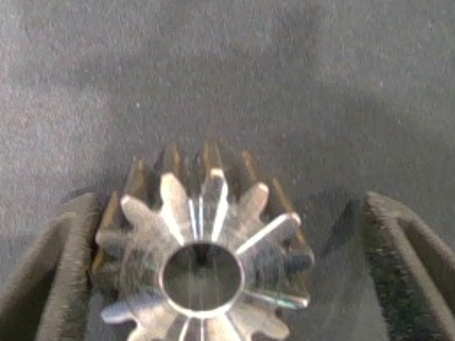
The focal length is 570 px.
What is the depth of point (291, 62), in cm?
11.6
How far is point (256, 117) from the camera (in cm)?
12.1
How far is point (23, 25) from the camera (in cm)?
11.4
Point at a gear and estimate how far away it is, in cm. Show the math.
Location: (205, 255)
Opposite edges: (99, 247), (311, 265)
Apparent span = sqrt((311 - 99)^2 + (265 - 247)^2) = 213 px
Physical span ≈ 4.0 cm
Depth = focal length * physical span / apparent span = 570 * 4.0 / 213 = 10.7 cm
